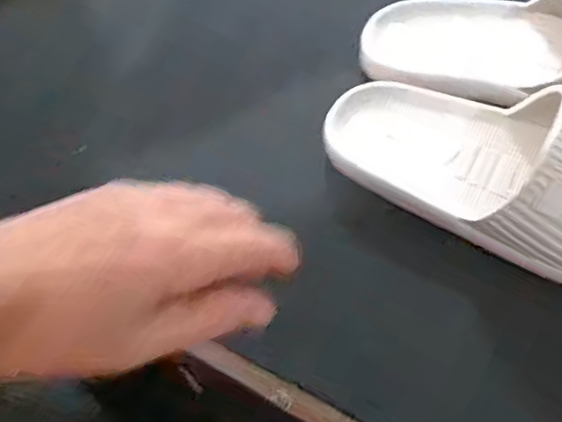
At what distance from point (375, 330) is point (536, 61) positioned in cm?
23.4

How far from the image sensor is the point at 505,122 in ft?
1.16

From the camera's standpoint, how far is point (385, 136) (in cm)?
37.1

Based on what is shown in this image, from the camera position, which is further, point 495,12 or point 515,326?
point 495,12

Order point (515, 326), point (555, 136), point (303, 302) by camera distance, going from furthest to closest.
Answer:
point (303, 302) > point (515, 326) > point (555, 136)

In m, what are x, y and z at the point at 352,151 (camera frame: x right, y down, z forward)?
(0.050, -0.041, 0.368)

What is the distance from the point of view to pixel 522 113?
0.35m

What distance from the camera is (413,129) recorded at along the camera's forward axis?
37.0 centimetres

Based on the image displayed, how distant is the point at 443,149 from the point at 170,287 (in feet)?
0.70

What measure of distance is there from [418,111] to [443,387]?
7.21 inches

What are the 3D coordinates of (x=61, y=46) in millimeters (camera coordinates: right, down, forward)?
(-211, -167, 592)

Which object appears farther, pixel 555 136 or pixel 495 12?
pixel 495 12

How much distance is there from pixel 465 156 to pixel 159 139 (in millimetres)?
247

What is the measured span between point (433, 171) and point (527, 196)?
77 mm

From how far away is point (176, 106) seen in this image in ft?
1.54

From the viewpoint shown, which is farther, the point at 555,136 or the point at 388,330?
the point at 388,330

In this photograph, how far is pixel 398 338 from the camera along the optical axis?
35.0 centimetres

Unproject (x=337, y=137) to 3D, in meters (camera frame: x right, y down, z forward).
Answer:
(0.040, -0.051, 0.376)

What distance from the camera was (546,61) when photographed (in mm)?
375

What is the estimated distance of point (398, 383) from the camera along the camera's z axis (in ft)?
1.14

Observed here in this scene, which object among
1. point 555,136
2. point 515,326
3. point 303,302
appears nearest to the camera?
point 555,136

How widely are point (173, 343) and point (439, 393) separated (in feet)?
0.58

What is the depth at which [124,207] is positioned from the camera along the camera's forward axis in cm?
23.6
